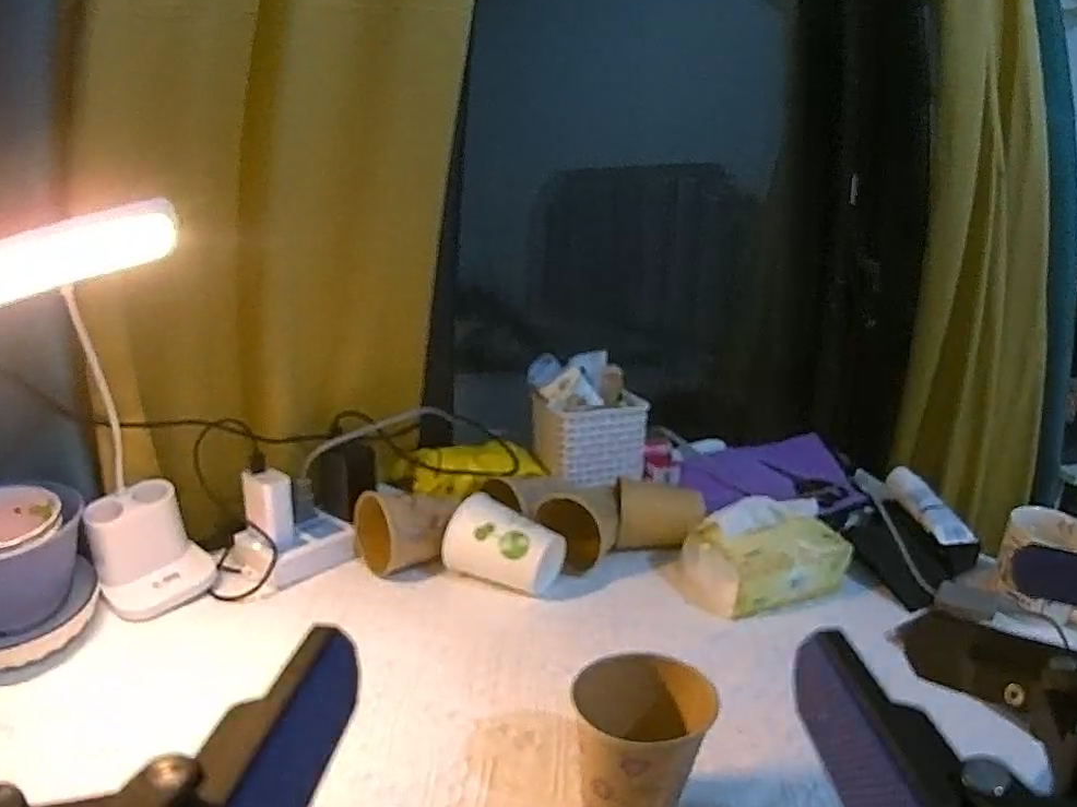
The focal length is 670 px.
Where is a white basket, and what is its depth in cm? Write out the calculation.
Location: (584, 446)
Opposite edges: (533, 440), (645, 437)
Span in pixels = √((645 − 533)² + (440 − 437)²) = 112 px
True span ≈ 11.6 cm
Depth = focal length × true span / span in pixels = 670 × 11.6 / 112 = 69.4 cm
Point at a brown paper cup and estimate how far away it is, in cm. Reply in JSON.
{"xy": [644, 712], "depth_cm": 33.9}
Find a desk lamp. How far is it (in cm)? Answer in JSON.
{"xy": [148, 565], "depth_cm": 47.3}
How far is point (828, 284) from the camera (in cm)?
111.7
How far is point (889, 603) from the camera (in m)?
0.53
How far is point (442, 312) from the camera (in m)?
0.67
